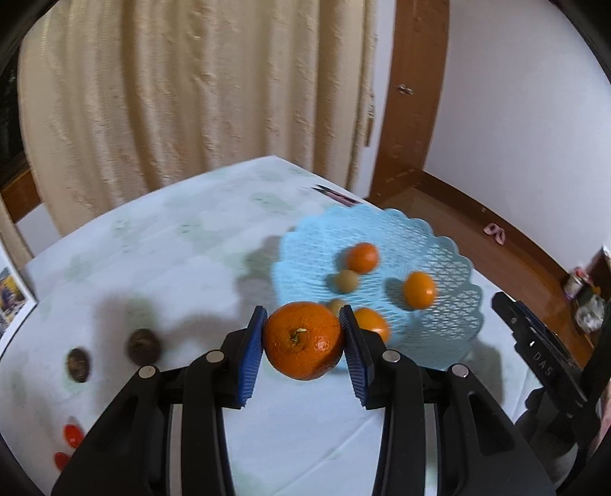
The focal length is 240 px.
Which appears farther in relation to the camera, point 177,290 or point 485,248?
point 485,248

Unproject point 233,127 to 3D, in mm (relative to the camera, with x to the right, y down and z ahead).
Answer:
(-227, -409, 673)

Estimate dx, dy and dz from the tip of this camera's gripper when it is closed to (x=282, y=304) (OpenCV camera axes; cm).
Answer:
(-1.5, 0.5, 4.5)

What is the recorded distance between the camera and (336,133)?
83.1cm

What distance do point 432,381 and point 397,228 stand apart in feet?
0.801

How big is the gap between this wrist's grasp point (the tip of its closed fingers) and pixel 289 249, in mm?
110

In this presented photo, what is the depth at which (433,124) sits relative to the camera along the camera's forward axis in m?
1.767

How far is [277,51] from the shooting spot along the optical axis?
50.8cm

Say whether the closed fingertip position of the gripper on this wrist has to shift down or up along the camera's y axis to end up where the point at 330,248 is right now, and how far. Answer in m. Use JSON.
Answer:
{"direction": "up", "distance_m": 0.038}

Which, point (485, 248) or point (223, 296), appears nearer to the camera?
point (223, 296)

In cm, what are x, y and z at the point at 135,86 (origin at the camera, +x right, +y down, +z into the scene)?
(-38.2, -37.9, 32.8)

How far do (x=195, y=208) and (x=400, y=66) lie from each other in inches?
59.06

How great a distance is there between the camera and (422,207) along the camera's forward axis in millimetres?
1927

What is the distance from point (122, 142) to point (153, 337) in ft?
1.929

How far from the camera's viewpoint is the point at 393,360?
0.072 m

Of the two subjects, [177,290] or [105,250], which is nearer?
[177,290]

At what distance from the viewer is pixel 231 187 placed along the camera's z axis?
0.419m

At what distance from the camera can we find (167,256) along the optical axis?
283 mm

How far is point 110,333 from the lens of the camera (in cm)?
19.0

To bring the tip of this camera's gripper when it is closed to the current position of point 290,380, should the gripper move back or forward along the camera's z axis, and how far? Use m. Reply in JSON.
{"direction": "forward", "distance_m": 0.052}

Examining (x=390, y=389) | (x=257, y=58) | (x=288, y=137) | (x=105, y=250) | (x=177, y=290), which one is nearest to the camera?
(x=390, y=389)

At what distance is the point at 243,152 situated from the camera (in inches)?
29.73

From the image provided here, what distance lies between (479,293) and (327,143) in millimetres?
824

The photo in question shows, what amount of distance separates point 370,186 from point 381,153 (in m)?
0.256

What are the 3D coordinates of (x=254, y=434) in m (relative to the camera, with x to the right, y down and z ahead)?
(-0.039, 0.147, 0.144)

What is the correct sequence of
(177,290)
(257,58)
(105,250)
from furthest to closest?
(257,58) → (105,250) → (177,290)

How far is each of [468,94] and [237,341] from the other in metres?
2.466
